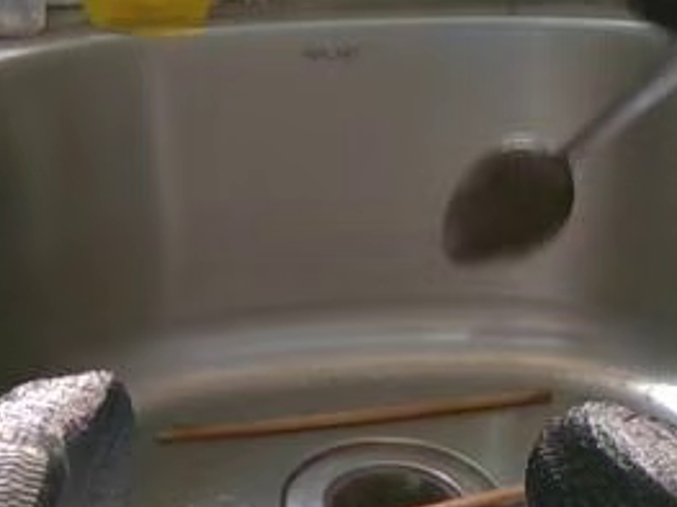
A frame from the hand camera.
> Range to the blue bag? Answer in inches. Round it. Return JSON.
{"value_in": null}
